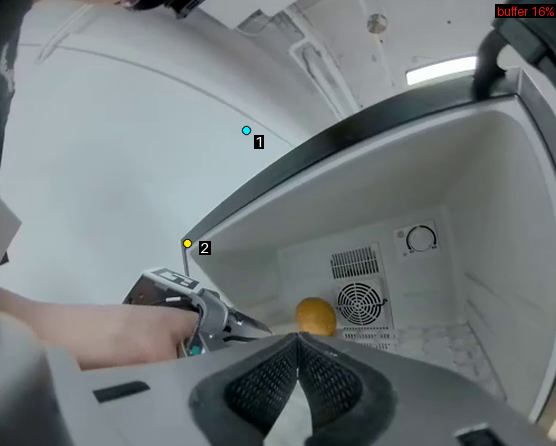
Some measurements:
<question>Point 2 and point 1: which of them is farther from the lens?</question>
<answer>Point 1.</answer>
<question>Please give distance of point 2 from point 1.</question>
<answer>91.5 cm.</answer>
